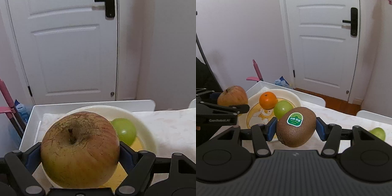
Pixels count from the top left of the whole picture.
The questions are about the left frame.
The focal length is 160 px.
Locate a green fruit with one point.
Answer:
[124, 134]

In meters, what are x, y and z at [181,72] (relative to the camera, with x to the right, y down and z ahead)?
(0.392, -0.122, 0.653)

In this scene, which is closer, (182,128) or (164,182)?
(164,182)

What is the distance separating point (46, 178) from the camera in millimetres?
224

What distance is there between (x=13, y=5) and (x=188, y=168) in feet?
4.005

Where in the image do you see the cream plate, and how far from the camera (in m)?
[145,129], 0.280 m

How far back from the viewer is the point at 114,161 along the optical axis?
11.3cm

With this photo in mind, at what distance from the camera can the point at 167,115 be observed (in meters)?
0.346

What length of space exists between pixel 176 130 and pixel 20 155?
1.039 ft

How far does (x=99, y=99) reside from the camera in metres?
1.440

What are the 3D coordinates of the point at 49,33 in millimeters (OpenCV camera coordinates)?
(-335, -467, 1027)

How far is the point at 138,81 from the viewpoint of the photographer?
52.42 inches

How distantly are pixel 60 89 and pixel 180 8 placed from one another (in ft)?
3.604

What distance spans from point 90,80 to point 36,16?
0.674m

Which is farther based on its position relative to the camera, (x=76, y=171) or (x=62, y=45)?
(x=62, y=45)

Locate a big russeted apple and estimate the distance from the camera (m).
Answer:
(80, 150), 0.107 m

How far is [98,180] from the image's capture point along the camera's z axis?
0.349 feet

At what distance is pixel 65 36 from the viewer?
1.056 metres

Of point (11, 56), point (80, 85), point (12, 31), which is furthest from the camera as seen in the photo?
point (80, 85)

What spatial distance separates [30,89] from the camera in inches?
51.22
